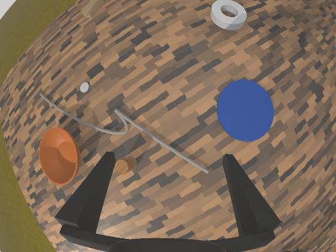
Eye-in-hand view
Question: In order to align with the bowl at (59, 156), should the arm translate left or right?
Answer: Left

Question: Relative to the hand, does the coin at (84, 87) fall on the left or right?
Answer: Left

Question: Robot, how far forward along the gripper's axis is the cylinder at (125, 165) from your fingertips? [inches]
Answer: Around 2.1 inches

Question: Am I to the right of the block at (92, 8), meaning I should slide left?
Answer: Yes

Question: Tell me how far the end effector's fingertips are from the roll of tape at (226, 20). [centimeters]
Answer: Around 24.0 centimeters

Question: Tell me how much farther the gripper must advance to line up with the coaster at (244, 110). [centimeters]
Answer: Around 10.9 centimeters

